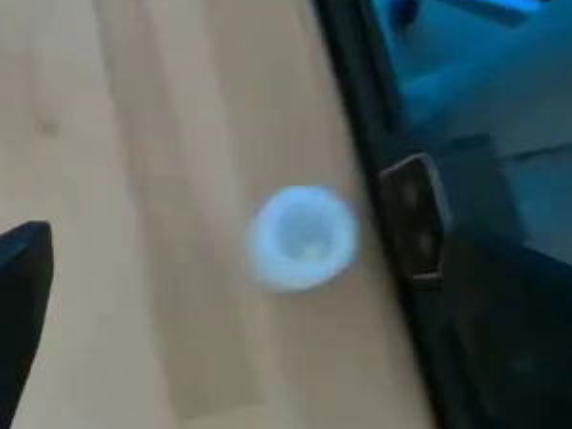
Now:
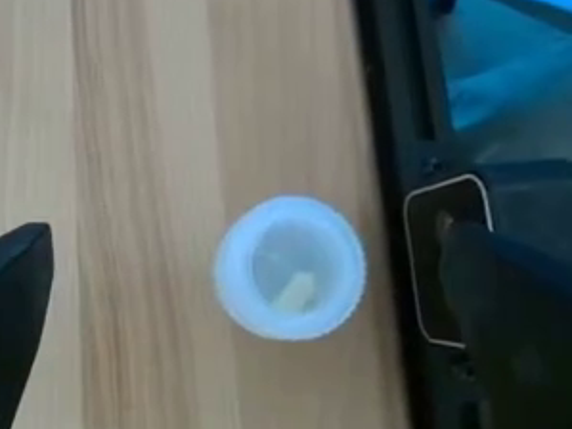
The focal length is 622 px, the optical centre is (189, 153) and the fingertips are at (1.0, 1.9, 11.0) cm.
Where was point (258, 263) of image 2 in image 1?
[277, 238]
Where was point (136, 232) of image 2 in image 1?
[182, 226]
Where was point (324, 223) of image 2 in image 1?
[323, 202]
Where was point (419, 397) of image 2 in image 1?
[413, 321]
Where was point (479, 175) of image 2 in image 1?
[427, 153]
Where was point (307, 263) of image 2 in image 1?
[314, 231]
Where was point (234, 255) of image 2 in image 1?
[258, 235]
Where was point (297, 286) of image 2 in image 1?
[309, 249]
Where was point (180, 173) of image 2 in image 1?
[207, 180]
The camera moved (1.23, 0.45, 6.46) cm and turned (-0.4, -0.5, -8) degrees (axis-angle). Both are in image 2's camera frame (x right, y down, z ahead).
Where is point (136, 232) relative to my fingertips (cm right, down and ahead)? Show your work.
In image 1: (182, 226)
Lens distortion: small
Corrected for the turn = (182, 226) rotated by (0.4, 0.5, 8) degrees = (178, 220)
Disparity in x = 178 - 136 = 42 px
Pixels from centre = 178 - 189 = -11 px
Depth = (focal length * move right - pixels from centre * move ahead) / disparity = (622 * 1.23 - (-11) * 6.46) / 42 = (765.06 - (-71.06)) / 42 = 836.12 / 42 = 19.9 cm
Right of the camera = (x - centre x) * depth / focal length = (136 - 189) * 19.9 / 622 = -1.7 cm
Down from the camera = (y - centre y) * depth / focal length = (232 - 153) * 19.9 / 622 = 2.5 cm
From the fingertips = (right, down, depth) - fingertips = (-1.7, 2.5, 19.9) - (1.0, 1.9, 11.0) = (-2.7, 0.6, 8.9) cm
Would the fingertips close on that exact spot? no
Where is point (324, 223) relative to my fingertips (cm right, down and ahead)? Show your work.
In image 1: (323, 202)
Lens distortion: small
Corrected for the turn = (323, 202) rotated by (0.4, 0.5, 8) degrees = (321, 216)
Disparity in y = 216 - 223 = -7 px, too small to triangulate
Estimated depth: about 13.9 cm
Right of the camera = (x - centre x) * depth / focal length = (324 - 189) * 13.9 / 622 = 3.0 cm
Down from the camera = (y - centre y) * depth / focal length = (223 - 153) * 13.9 / 622 = 1.6 cm
From the fingertips = (right, down, depth) - fingertips = (3.0, 1.6, 13.9) - (1.0, 1.9, 11.0) = (2.0, -0.3, 2.9) cm
Would the fingertips close on that exact spot? no
